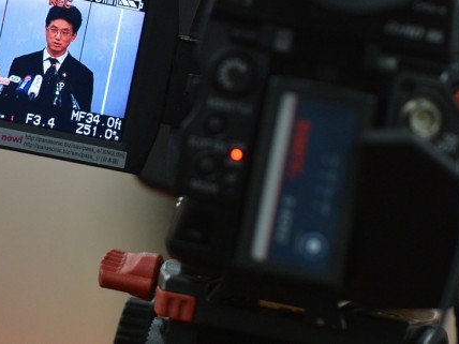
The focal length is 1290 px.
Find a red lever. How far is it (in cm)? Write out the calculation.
Position in the image: (131, 272)
Endpoints: (100, 269), (158, 274)
Size in pixels = sqrt((158 - 100)^2 + (274 - 269)^2) = 58 px
Actual size: about 2.3 cm
Depth = focal length * actual size / size in pixels = 1290 * 2.3 / 58 = 51.2 cm
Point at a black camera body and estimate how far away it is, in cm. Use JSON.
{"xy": [276, 71], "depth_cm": 43.4}
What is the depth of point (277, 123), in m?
0.42
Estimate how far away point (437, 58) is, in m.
0.43
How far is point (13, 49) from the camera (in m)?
0.55
